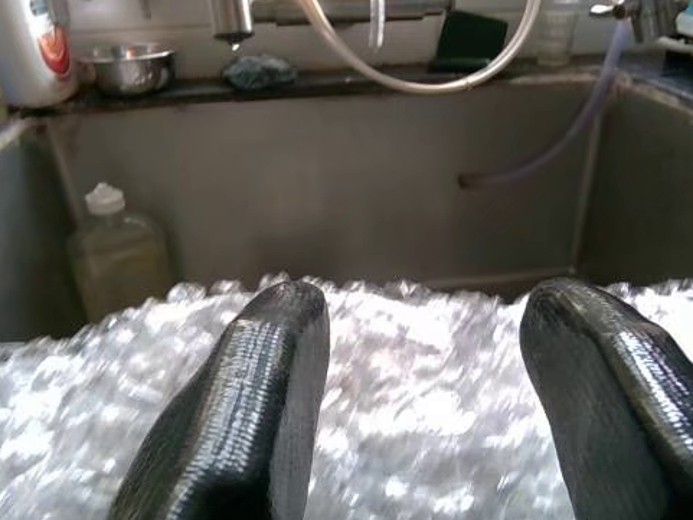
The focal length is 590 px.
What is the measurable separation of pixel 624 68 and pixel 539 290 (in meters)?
0.53

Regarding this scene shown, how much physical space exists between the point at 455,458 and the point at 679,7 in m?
0.43

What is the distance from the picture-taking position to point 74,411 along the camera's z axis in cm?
13.8

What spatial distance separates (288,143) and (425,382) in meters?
0.44

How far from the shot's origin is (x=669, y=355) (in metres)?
0.07

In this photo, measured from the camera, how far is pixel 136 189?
553 millimetres

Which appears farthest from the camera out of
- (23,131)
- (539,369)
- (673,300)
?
(23,131)

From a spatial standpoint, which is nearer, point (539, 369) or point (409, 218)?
point (539, 369)

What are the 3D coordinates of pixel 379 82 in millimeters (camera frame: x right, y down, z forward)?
(32, -163, 526)

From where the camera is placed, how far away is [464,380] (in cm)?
13.6

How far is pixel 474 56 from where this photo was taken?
0.56m

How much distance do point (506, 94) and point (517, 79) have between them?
1.7cm

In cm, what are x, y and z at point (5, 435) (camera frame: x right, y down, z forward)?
(-7.8, 4.1, 13.6)

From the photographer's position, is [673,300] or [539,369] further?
[673,300]

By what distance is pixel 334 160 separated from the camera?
56.2 centimetres

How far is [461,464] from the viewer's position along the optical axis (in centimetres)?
12.0

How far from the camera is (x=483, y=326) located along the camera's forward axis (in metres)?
0.15

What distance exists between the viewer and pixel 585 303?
80 mm

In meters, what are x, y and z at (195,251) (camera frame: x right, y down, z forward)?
(-0.151, -0.008, 0.589)

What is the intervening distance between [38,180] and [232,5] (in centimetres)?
25.7

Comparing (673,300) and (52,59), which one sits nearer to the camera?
(673,300)

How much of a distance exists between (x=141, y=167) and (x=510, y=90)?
35.8 cm

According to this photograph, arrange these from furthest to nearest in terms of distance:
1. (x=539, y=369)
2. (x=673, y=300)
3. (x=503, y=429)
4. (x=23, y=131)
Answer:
(x=23, y=131) > (x=673, y=300) > (x=503, y=429) > (x=539, y=369)
